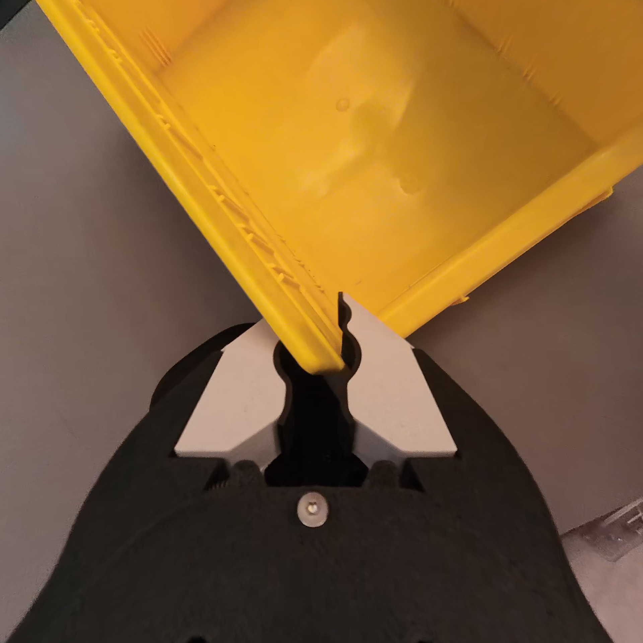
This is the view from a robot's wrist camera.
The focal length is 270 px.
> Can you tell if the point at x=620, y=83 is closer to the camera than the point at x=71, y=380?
yes
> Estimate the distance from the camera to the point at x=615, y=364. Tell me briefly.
Depth: 6.2 in.
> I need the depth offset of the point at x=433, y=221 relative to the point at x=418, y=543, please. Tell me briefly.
About 5.1 in further away.
